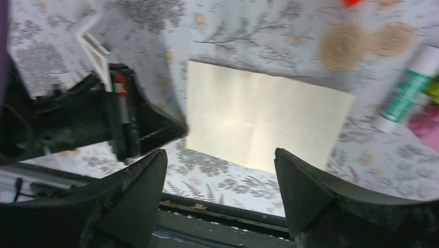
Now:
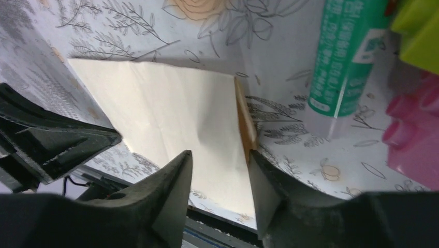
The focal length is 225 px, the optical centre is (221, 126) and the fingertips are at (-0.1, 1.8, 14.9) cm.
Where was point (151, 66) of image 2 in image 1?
[285, 80]
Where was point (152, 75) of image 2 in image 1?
[281, 86]
